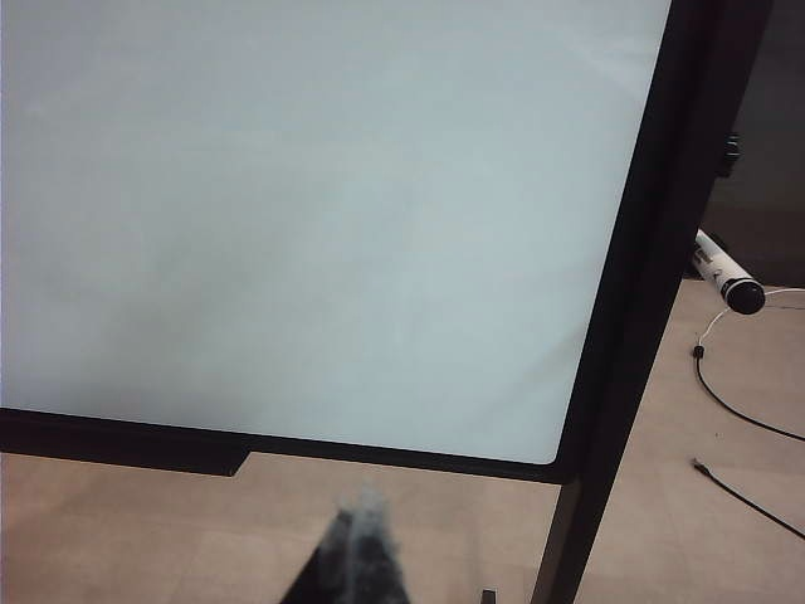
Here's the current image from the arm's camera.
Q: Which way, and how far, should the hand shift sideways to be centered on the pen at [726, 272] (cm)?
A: It comes to 15 cm to the right.
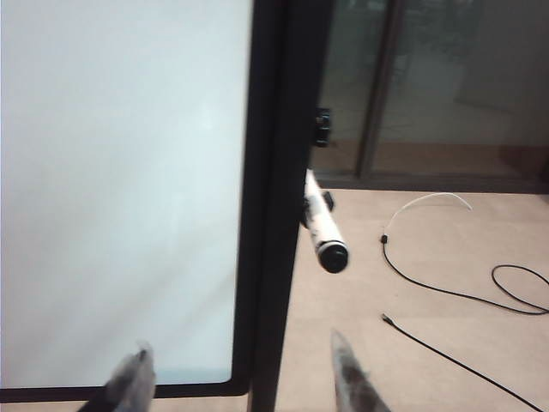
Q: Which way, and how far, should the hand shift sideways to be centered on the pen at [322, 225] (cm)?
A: It comes to 3 cm to the right.
